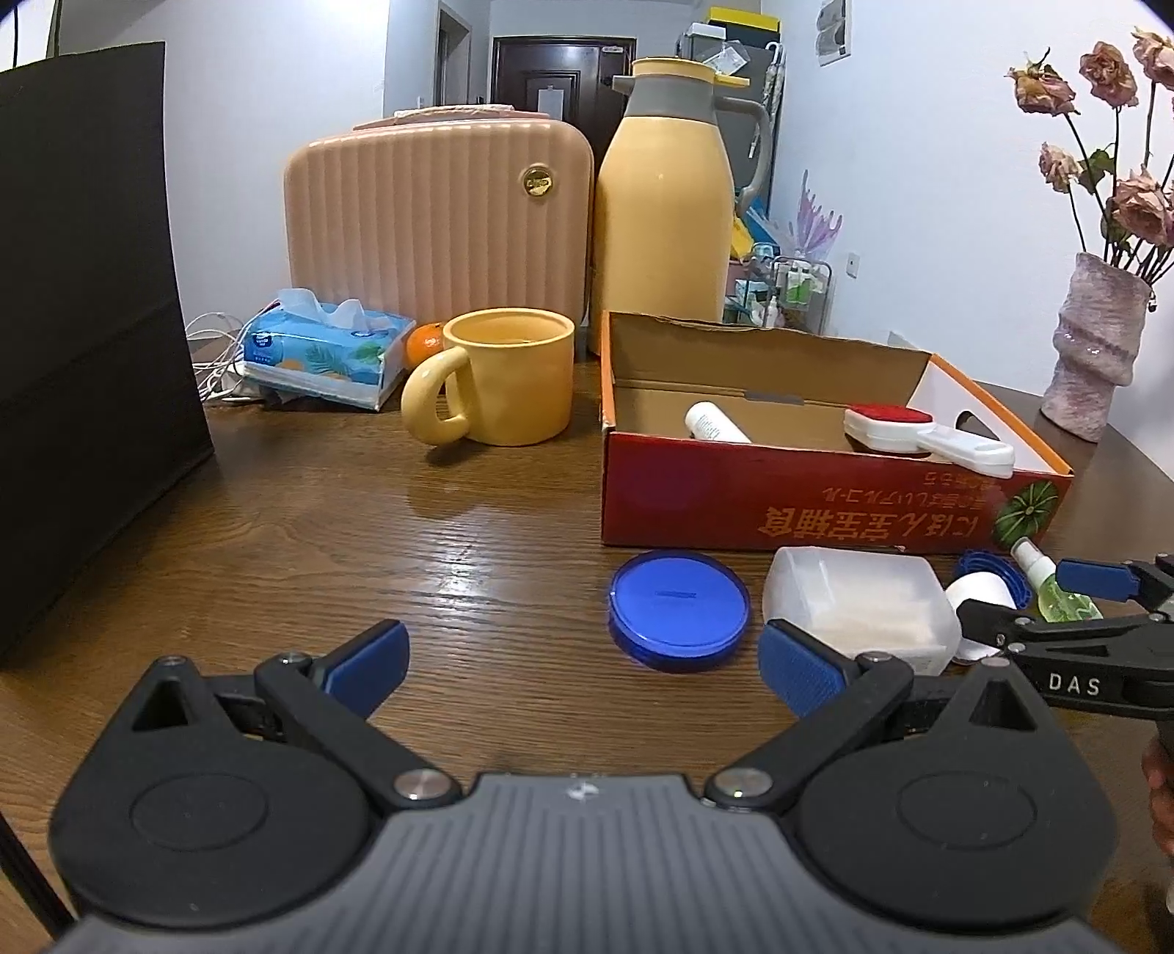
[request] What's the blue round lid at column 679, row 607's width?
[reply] approx. 6.5 cm
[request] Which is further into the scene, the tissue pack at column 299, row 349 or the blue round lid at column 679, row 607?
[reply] the tissue pack
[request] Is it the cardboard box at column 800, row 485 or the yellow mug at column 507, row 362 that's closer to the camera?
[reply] the cardboard box
